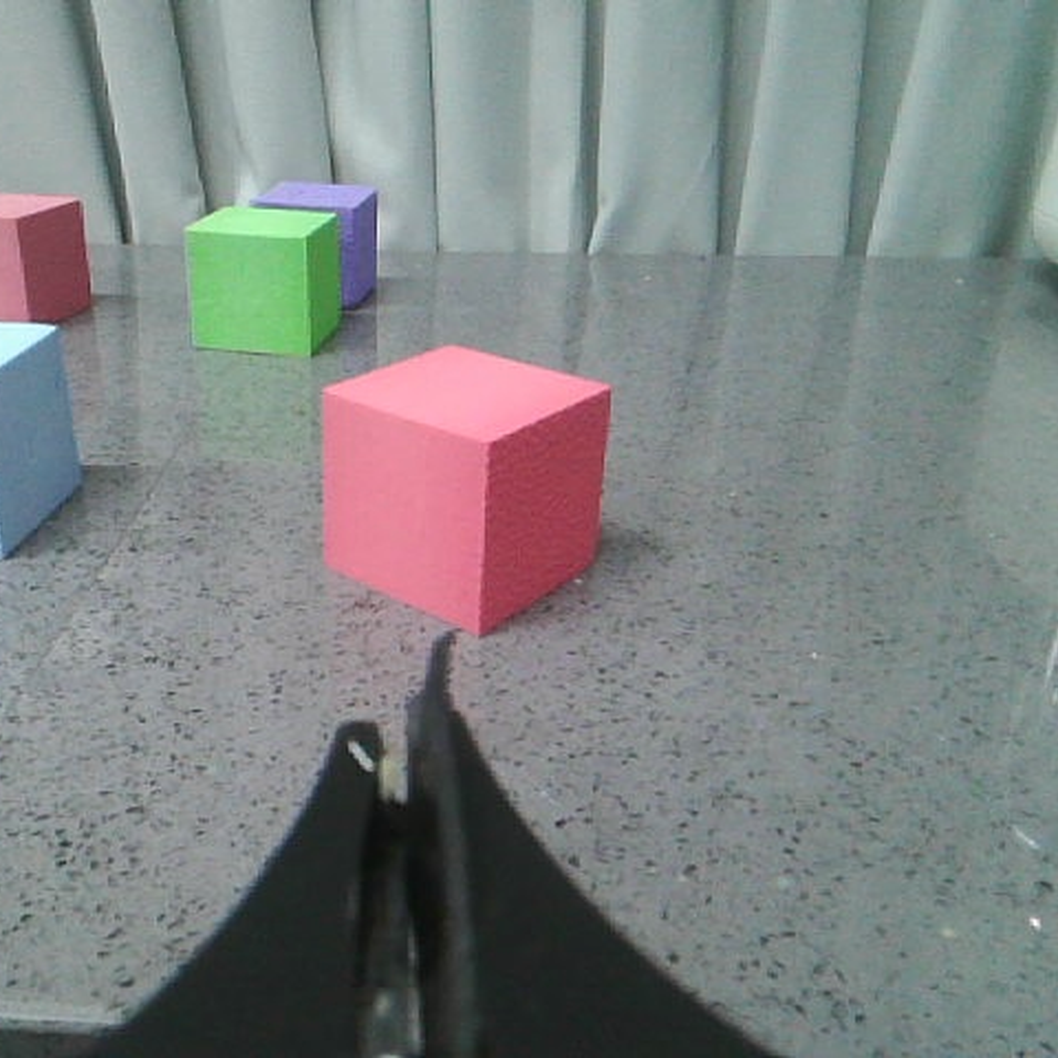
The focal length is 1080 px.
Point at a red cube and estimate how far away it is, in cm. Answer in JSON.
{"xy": [463, 486], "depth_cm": 28.9}
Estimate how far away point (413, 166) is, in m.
0.730
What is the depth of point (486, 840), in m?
0.086
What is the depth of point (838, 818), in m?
0.238
